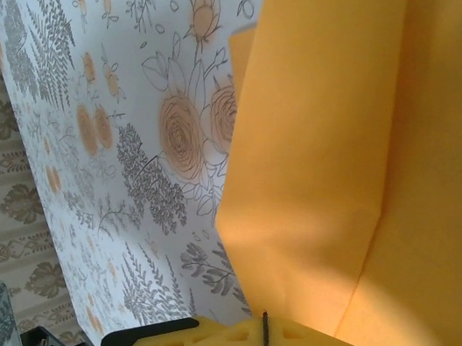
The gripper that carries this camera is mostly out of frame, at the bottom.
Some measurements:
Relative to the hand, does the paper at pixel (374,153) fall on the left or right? Going by the photo, right.
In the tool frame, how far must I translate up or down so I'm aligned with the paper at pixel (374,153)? The gripper should go 0.047 m up.
